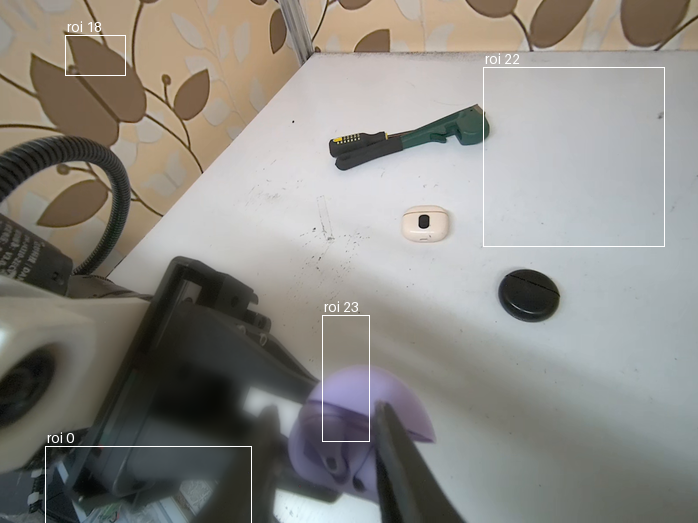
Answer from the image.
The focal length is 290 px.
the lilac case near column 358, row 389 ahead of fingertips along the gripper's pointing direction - 0.9 centimetres.
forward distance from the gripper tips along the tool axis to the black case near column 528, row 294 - 16.9 centimetres.
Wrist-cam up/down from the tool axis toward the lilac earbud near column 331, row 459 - Down.
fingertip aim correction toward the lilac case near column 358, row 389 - Right by 1.2 centimetres and up by 0.2 centimetres.
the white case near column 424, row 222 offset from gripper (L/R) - Right by 12.1 centimetres.
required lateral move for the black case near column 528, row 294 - Right.
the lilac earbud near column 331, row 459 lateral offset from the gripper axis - Right by 0.3 centimetres.
